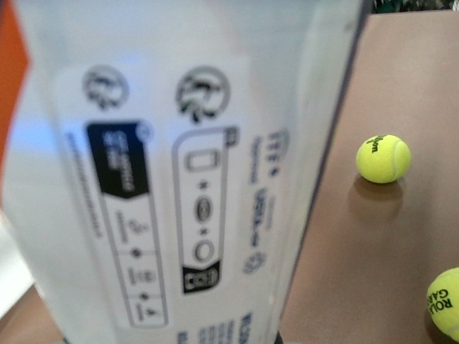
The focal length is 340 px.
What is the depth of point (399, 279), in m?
0.372
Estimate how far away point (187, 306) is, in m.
0.064
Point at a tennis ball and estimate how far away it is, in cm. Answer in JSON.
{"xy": [383, 156], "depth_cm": 45.0}
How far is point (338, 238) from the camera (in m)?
0.430
